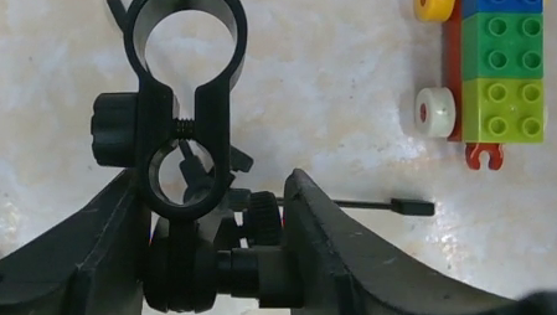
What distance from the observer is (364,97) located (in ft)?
1.028

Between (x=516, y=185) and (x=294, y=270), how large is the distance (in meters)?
0.242

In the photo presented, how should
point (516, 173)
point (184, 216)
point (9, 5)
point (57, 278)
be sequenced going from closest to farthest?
point (57, 278), point (184, 216), point (9, 5), point (516, 173)

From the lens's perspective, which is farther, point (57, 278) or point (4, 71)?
point (4, 71)

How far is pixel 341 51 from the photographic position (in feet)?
1.021

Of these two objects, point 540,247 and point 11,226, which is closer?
point 11,226

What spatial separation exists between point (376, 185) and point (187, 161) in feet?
0.673

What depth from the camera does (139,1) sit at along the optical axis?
0.387ft

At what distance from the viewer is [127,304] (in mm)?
105

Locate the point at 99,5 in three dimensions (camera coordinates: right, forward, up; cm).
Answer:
(-10.4, 29.8, 8.9)

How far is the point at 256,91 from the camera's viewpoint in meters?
0.308

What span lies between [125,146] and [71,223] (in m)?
0.024

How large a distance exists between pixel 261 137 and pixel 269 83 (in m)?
0.031

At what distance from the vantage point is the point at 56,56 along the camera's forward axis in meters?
0.297

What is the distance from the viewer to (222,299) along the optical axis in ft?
1.019

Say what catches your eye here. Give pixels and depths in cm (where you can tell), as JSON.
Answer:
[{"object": "empty stand", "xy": [195, 101]}, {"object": "block toy", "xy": [499, 45], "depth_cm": 27.0}]

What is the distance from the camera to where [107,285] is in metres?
0.086

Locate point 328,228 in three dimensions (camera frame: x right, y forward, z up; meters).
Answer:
(0.009, 0.101, -0.013)
